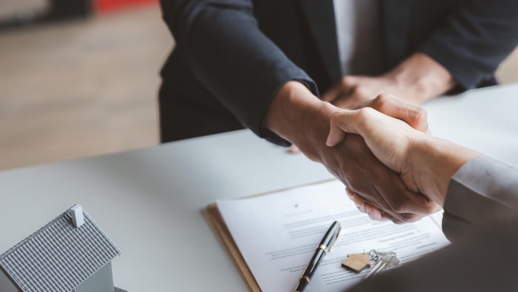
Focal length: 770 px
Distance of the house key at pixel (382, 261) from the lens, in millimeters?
853 mm

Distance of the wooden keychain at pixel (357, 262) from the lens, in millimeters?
849 mm

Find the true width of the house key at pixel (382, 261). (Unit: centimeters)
2.3 cm

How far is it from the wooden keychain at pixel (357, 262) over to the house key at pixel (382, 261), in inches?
1.1 in

